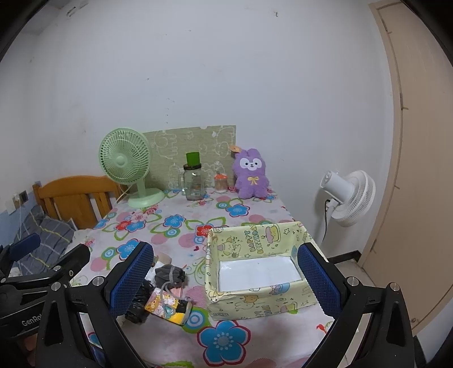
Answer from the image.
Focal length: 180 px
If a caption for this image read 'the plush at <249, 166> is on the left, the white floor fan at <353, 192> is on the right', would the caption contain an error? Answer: no
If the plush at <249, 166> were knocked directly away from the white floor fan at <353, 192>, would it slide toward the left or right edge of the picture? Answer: left
